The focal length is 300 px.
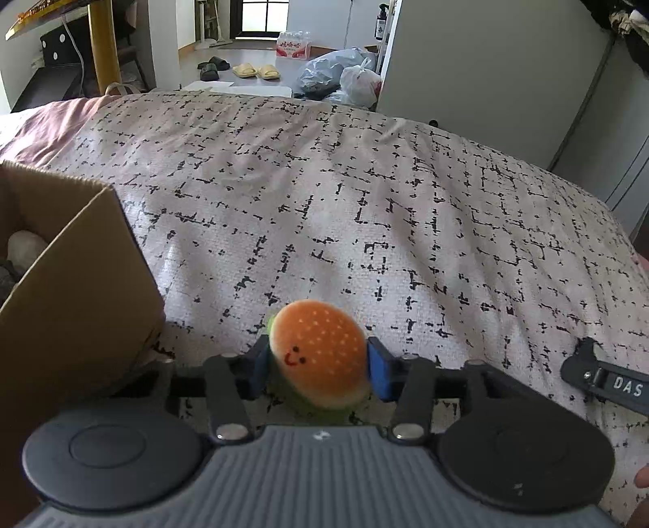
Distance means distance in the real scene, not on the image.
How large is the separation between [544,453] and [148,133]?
1.301ft

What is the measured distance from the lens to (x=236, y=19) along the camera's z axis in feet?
6.688

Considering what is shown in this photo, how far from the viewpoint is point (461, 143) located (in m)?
0.320

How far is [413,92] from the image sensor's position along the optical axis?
104.9 cm

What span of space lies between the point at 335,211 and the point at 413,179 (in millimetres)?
93

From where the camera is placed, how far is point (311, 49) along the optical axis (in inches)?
73.35

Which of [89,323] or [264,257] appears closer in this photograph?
[89,323]

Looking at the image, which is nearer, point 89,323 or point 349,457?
point 349,457

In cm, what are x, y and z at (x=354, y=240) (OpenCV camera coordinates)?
(2.4, -2.1, 20.9)

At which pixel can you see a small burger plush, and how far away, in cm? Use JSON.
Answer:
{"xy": [320, 357], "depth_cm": 12.2}

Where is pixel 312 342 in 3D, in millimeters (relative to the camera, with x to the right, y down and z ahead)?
(-3, 30, 125)

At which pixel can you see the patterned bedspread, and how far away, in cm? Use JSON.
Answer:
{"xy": [365, 195], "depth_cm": 24.0}

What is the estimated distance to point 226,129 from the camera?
290 mm

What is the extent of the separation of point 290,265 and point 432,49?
118.3 cm

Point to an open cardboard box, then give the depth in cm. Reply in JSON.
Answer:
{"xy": [73, 293], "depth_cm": 7.9}

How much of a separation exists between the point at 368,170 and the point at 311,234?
9.9 cm

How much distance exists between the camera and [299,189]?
24.0 cm

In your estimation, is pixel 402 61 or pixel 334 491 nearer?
pixel 334 491

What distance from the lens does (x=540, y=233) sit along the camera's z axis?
0.801 ft

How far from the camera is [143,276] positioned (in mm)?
118
